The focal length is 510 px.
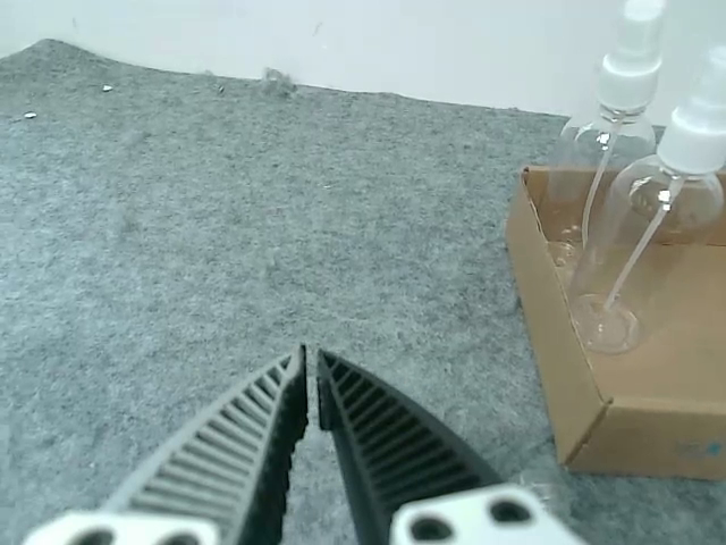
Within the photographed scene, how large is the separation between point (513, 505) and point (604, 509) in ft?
0.615

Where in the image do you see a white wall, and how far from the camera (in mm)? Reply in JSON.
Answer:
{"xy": [340, 34], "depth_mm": 501}

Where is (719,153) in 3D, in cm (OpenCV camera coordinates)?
(14.5, -5.0, 20.7)

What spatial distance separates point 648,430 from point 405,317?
0.149 metres

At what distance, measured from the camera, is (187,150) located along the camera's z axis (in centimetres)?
44.7

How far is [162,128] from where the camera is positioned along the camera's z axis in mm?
467

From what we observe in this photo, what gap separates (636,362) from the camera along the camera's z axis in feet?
0.953

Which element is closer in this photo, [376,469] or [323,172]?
[376,469]

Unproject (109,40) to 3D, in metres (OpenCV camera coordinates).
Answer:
(-0.263, -0.247, 0.538)

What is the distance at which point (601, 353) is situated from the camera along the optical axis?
0.295 m

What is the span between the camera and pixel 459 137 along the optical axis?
1.495 ft

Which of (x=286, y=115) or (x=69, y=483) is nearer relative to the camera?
(x=69, y=483)

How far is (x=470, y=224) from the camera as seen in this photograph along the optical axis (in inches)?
15.04

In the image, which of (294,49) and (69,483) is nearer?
(69,483)

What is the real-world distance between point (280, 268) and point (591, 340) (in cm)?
20.0

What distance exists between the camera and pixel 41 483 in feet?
0.813

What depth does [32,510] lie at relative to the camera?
23.6cm

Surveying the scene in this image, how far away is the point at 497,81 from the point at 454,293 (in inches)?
10.72
